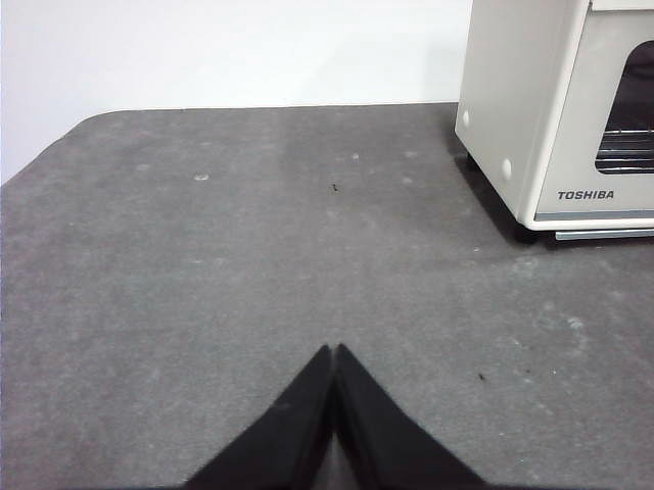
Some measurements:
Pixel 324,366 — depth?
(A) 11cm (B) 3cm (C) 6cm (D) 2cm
(A)
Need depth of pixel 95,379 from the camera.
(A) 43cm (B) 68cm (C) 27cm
(C)
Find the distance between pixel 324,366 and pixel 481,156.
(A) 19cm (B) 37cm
(B)
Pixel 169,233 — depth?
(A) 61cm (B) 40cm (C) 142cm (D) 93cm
(B)
